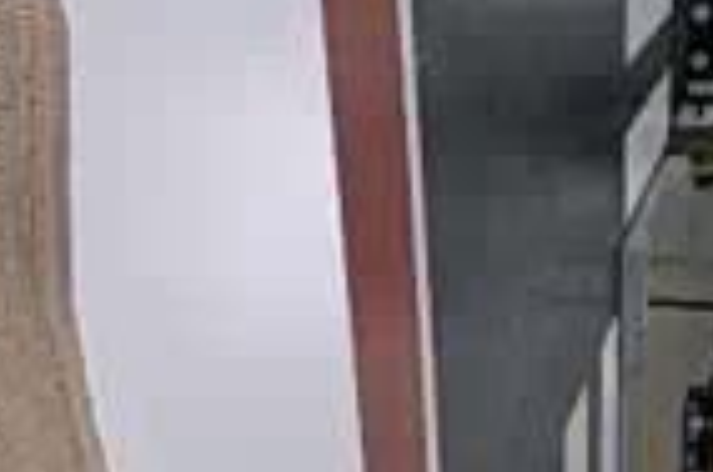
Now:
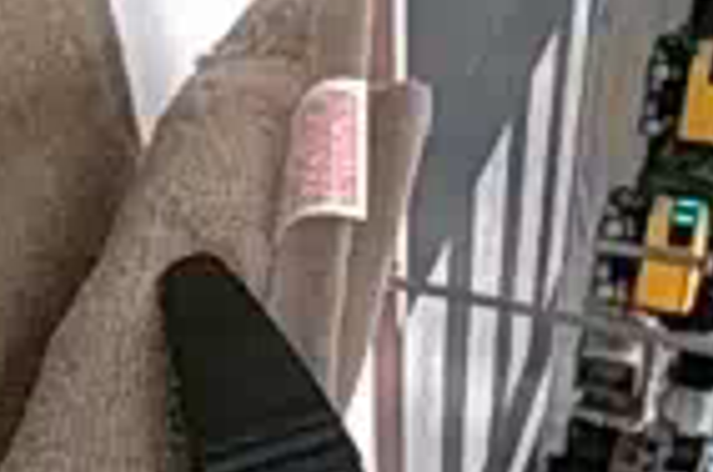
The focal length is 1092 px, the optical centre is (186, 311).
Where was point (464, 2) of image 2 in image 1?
[491, 361]
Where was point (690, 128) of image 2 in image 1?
out of view
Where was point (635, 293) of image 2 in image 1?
out of view
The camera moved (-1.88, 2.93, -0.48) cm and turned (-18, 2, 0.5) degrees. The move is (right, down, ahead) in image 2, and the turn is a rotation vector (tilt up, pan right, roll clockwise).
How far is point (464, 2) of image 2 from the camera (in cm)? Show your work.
Same point in image 1: (491, 361)
Lens distortion: small
With the camera's turn undone = (491, 361) rotated by (18, -2, -0.5) degrees = (459, 9)
Parallax in y = 9 − 2 = 7 px, too small to triangulate
Depth ≈ 386.2 cm
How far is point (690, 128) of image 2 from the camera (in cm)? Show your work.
Same point in image 1: out of view, so can't triangulate
Depth ≈ 898.8 cm
